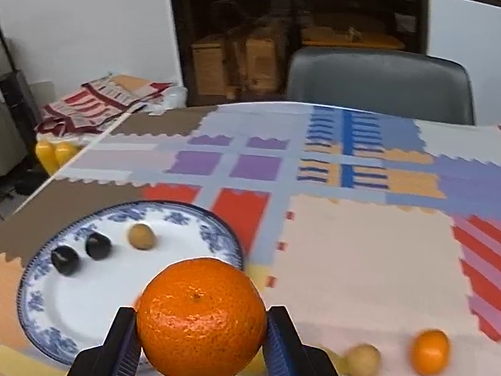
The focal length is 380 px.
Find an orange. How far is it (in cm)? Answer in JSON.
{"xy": [200, 312], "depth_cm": 10.3}
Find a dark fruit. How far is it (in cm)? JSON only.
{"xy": [99, 246], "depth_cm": 36.5}
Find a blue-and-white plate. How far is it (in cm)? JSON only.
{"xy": [65, 314], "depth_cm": 31.7}
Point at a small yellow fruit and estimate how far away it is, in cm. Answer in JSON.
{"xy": [363, 359], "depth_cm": 22.4}
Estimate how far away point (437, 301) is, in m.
0.275
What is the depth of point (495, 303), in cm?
25.6
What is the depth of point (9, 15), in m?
1.673
